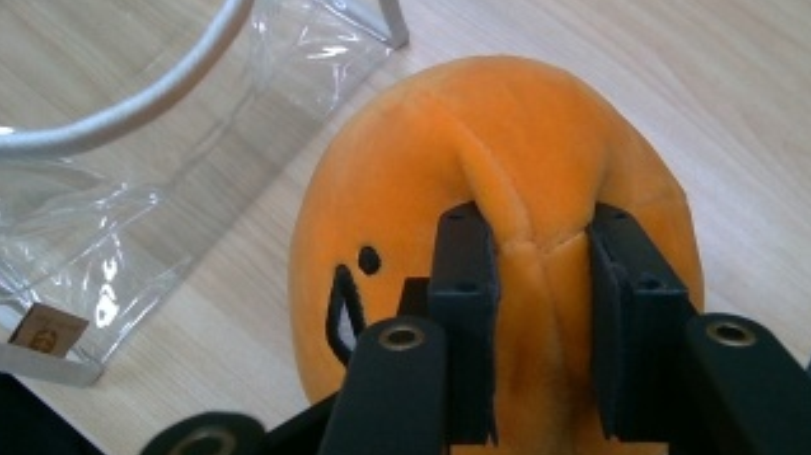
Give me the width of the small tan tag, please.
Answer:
Roughly 1.8 centimetres.
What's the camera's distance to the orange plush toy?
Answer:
About 10.6 centimetres from the camera.
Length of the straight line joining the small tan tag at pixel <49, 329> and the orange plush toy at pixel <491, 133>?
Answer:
Somewhere around 24.1 centimetres.
